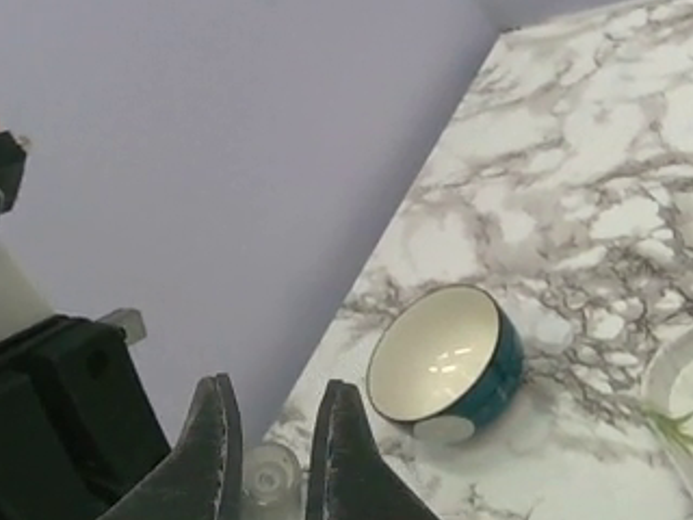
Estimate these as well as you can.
[INFO] nearer of the point at <501, 360> and the point at <414, 50>: The point at <501, 360>.
[INFO] the point at <529, 24> camera depth: 92.9 cm.
[INFO] the point at <399, 161> depth value: 89.3 cm.
[INFO] the point at <533, 380> depth value: 60.9 cm.
[INFO] lens-to-point at <551, 488> distance: 54.4 cm.
[INFO] the point at <551, 488> → the point at <501, 360> length: 8.8 cm.
